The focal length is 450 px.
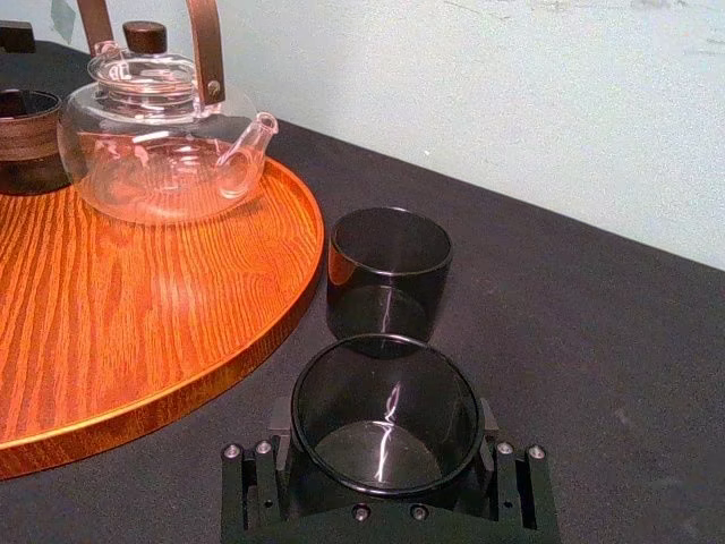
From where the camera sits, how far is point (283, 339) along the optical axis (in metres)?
0.253

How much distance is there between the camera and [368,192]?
409 mm

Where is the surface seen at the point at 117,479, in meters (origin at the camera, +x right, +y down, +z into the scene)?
(-0.103, 0.083, 0.183)

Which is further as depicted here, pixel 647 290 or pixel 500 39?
pixel 500 39

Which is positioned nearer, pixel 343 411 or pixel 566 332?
pixel 343 411

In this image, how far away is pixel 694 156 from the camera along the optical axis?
0.346 metres

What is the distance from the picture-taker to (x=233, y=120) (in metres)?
0.307

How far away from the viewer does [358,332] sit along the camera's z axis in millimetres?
247

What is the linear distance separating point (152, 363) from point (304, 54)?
39.0cm

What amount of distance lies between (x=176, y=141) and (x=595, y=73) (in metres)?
0.323

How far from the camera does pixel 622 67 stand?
0.343m

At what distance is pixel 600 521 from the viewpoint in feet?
0.612

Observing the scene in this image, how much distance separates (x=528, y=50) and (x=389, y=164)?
0.163m

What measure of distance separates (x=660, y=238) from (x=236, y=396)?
37.4 centimetres

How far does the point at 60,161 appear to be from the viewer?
34.0 centimetres

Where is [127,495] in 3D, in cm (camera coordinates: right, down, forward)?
(-9.6, 8.8, 17.9)

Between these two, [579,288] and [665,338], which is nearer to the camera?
[665,338]

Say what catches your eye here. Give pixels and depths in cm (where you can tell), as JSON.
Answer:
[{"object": "dark glass", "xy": [384, 402]}, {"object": "round wooden tray", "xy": [102, 328], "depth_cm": 24.3}]
